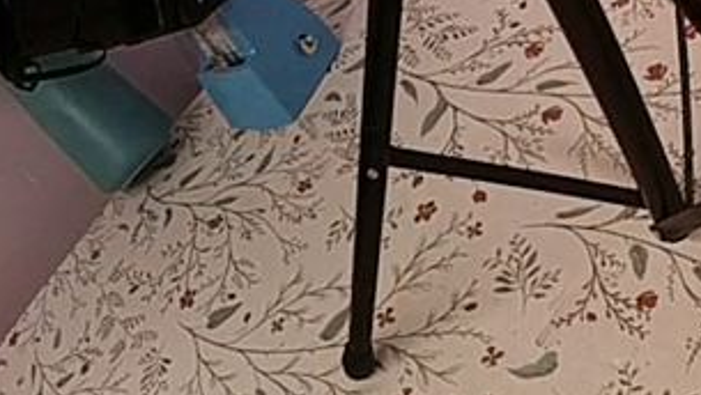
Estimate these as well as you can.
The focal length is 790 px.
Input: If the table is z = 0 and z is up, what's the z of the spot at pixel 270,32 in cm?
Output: ~6.8 cm
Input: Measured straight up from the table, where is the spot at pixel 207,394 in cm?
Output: ~0.0 cm
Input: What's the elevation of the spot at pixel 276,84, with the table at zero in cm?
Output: ~3.9 cm
